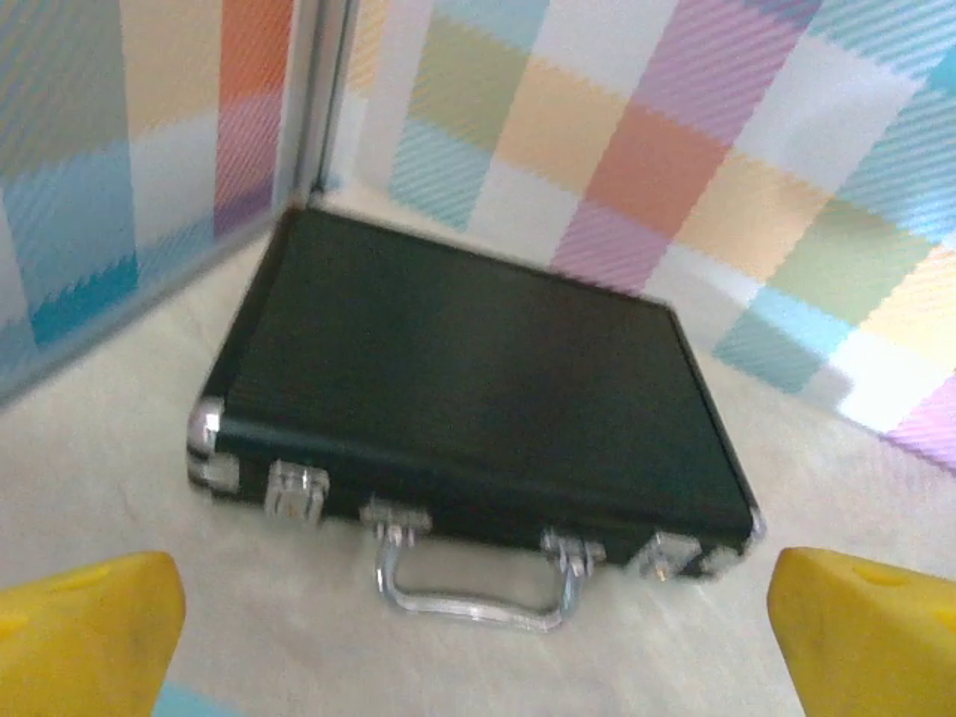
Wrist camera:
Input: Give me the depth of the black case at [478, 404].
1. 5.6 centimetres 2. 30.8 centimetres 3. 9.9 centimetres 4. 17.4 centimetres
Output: 2. 30.8 centimetres
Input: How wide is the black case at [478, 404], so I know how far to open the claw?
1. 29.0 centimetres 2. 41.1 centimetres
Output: 1. 29.0 centimetres
